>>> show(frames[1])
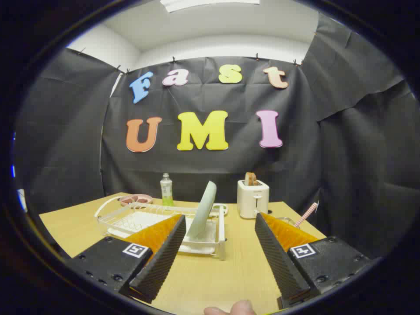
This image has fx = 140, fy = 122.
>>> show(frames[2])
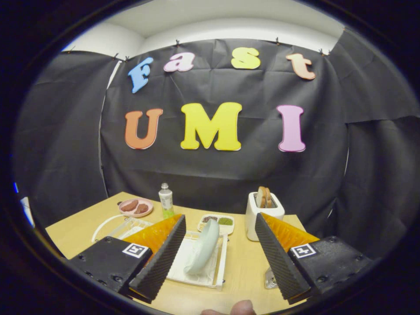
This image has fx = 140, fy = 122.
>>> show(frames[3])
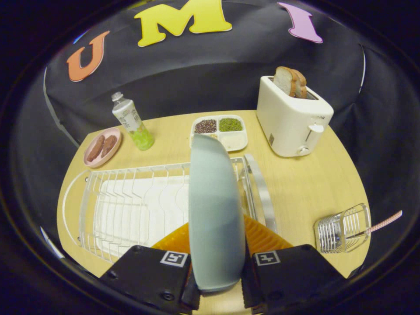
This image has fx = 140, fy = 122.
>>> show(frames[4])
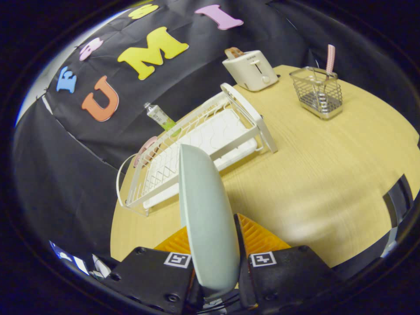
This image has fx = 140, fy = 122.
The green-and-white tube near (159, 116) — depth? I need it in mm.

539 mm

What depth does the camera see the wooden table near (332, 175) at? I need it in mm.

138 mm

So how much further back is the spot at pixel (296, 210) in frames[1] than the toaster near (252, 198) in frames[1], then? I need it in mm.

286 mm

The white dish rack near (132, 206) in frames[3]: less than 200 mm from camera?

nope

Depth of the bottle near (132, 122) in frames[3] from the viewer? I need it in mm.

333 mm

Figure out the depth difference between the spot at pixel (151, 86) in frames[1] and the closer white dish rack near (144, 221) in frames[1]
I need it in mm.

517 mm

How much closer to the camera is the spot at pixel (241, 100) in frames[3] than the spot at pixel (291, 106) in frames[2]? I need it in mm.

127 mm

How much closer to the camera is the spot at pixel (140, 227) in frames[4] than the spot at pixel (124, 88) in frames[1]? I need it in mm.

680 mm

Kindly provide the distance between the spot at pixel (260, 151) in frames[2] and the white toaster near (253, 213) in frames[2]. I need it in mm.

423 mm

